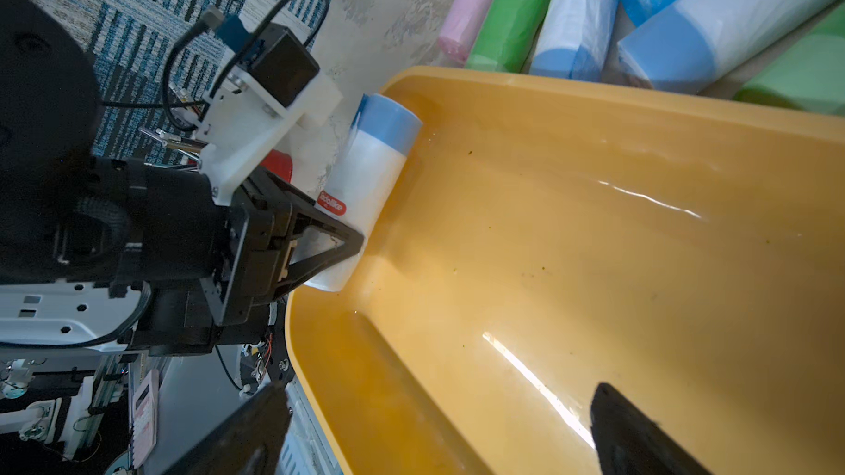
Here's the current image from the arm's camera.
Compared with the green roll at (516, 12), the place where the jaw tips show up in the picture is lower.
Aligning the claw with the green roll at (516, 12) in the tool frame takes 5.9 centimeters to the right and 11.9 centimeters up.
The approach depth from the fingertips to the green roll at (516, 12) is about 22.8 centimeters.
